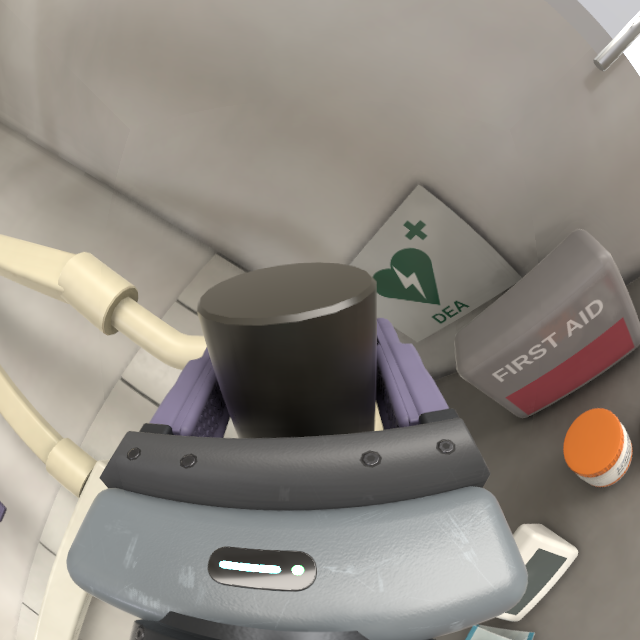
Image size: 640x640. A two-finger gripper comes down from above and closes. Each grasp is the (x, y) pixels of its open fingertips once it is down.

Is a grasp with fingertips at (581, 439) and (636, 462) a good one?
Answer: No

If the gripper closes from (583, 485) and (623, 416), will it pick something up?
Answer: Yes

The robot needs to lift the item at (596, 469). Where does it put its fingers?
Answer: [[571, 476], [622, 417]]

